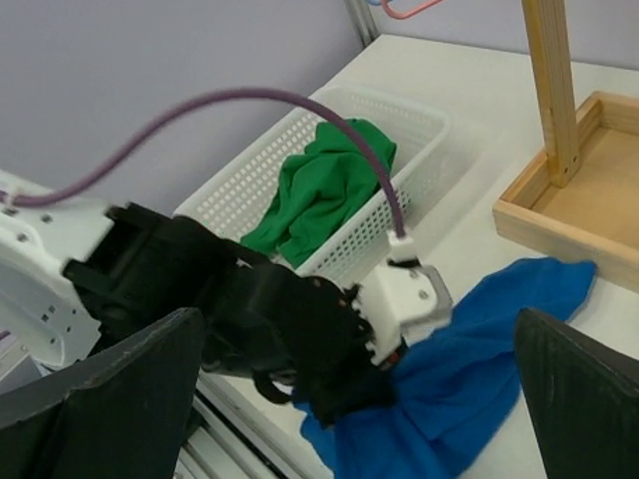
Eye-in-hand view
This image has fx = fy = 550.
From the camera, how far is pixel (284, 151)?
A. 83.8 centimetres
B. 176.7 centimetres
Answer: A
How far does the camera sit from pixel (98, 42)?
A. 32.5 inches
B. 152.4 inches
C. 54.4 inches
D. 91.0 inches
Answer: A
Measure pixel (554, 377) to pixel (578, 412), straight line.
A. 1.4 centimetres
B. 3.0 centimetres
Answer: A
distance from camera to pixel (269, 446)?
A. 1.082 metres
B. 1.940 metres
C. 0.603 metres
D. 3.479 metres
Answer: C
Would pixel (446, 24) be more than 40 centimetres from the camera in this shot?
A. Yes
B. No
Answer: A
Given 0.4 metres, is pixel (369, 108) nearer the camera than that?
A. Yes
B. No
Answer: B
